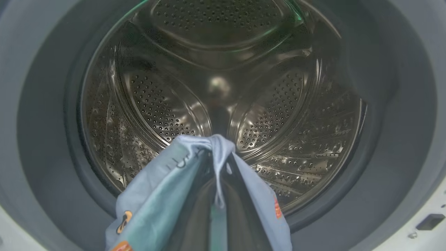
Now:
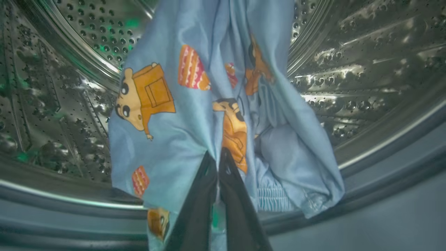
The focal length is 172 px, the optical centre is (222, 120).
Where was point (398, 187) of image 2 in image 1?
[304, 222]
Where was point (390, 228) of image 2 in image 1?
[298, 242]
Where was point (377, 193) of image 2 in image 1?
[295, 225]
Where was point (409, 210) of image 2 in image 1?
[306, 233]
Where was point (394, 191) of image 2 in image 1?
[302, 225]
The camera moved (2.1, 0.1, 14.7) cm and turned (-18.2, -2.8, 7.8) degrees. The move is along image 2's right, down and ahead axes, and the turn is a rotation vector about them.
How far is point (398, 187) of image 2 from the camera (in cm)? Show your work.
In image 1: (304, 222)
Lens distortion: too large to triangulate
Depth by eye: about 10.6 cm
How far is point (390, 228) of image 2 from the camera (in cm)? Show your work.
In image 1: (298, 242)
Lens distortion: too large to triangulate
Depth by eye: about 9.8 cm
